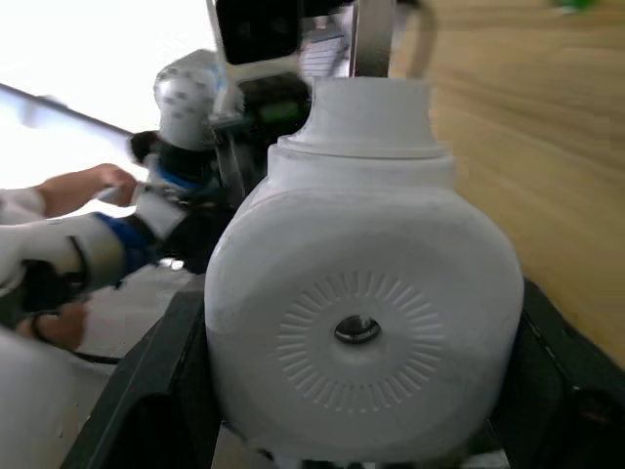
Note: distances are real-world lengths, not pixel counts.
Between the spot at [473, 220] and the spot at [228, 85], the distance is 181 millimetres.
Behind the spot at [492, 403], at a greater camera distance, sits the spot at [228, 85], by 134 millimetres.
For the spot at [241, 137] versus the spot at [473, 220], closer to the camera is the spot at [473, 220].
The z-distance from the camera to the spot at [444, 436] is 75 millimetres.
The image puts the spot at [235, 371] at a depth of 71 millimetres.
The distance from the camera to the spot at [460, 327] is 67 millimetres.
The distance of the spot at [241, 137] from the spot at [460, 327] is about 175 millimetres.
